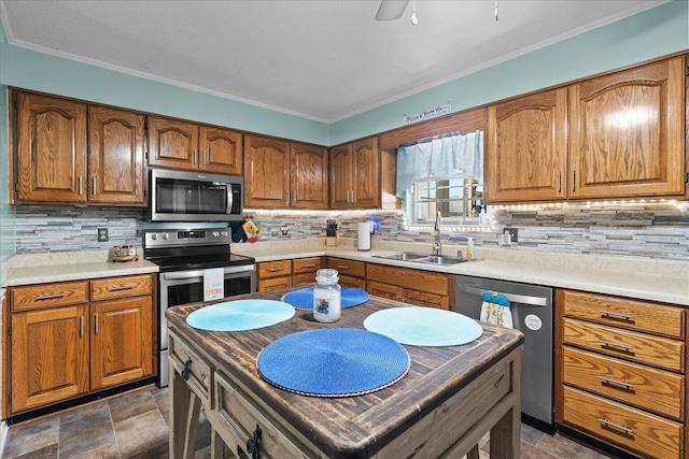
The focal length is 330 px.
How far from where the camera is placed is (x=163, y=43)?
2.40 m

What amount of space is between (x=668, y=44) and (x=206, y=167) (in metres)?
3.46

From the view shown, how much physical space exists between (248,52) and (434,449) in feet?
9.05

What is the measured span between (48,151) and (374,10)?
2489mm

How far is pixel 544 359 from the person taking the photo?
199 centimetres

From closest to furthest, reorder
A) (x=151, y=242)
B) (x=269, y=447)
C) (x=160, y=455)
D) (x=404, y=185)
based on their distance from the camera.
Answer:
(x=269, y=447)
(x=160, y=455)
(x=151, y=242)
(x=404, y=185)

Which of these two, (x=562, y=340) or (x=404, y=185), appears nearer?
(x=562, y=340)

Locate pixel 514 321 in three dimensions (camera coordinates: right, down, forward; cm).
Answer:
(108, 59, 210)

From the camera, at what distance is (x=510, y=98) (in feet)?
8.18

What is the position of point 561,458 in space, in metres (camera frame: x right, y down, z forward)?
(1.16, 1.23, 1.76)

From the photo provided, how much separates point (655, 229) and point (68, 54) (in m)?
4.34

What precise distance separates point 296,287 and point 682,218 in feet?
7.75

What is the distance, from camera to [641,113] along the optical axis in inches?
76.2

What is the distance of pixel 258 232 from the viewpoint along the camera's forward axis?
3.76m

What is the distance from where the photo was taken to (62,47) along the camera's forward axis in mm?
2457

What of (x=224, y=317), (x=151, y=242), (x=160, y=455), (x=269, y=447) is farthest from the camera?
(x=151, y=242)

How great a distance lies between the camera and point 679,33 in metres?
1.88

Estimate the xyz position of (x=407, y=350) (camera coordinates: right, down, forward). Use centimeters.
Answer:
(18, 35, 94)

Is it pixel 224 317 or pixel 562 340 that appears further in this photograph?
pixel 562 340

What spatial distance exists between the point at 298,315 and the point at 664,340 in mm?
1794

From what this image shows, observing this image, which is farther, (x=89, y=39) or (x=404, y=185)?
(x=404, y=185)

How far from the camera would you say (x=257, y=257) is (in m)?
3.15

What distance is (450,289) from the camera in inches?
97.0
